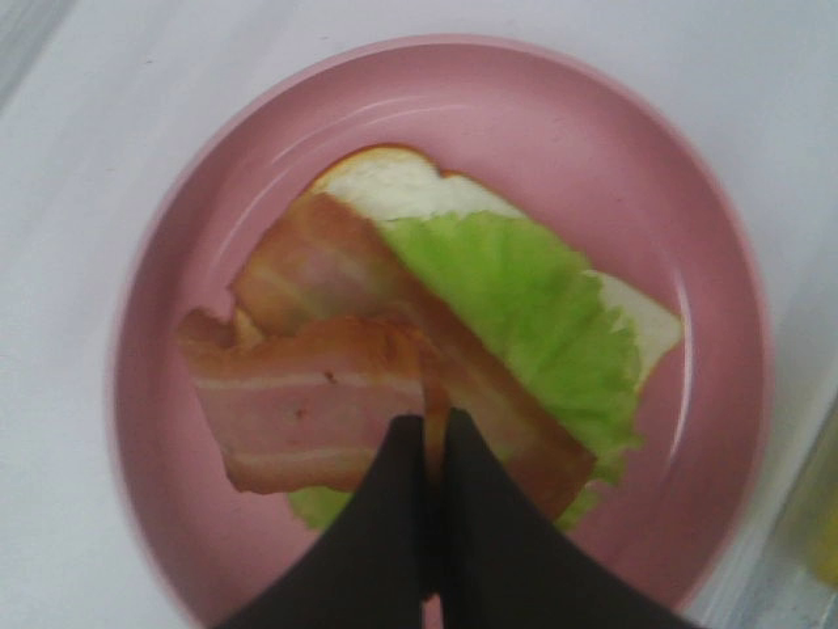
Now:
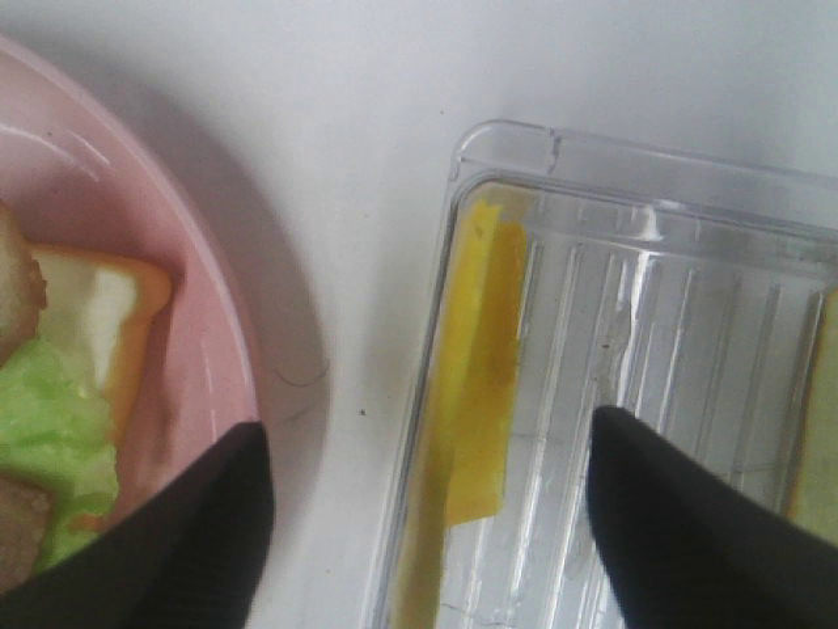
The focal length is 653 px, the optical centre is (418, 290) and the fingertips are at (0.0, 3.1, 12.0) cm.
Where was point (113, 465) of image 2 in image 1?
[625, 451]
